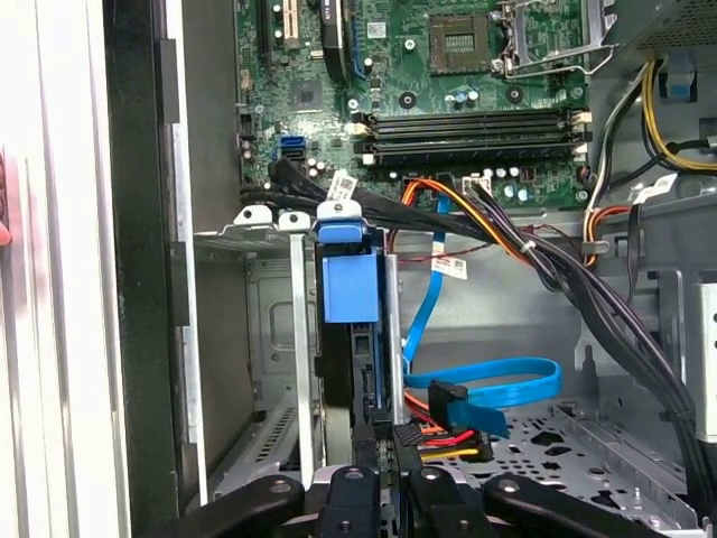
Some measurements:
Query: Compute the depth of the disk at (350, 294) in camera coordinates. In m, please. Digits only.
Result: 0.176
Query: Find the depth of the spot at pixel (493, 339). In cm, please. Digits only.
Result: 33.2
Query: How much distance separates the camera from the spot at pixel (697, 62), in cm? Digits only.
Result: 30.2
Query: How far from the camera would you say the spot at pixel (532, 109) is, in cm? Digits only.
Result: 30.7
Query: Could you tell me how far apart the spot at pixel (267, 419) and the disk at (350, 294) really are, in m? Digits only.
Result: 0.158
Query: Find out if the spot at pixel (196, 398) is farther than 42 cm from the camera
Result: No.
